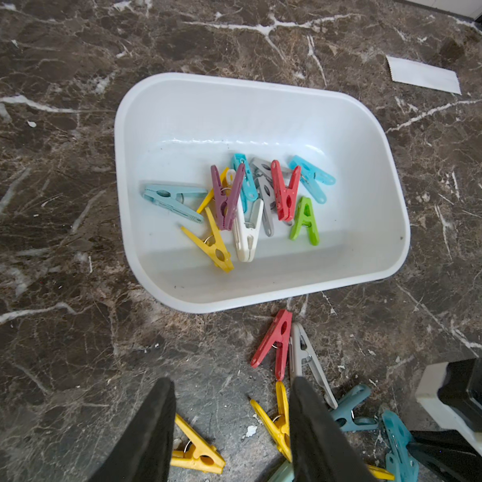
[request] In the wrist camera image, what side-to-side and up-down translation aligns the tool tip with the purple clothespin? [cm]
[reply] Left by 0.5 cm / up by 1.1 cm
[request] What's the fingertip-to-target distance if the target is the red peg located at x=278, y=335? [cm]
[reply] ~15.3 cm
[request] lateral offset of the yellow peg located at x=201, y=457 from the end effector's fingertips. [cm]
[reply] Left by 2.3 cm
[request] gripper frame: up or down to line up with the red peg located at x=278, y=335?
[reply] Down
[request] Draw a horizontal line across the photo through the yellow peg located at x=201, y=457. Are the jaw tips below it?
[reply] No
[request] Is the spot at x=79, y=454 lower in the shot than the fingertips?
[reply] Yes
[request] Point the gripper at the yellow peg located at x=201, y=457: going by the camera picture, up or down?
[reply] Down
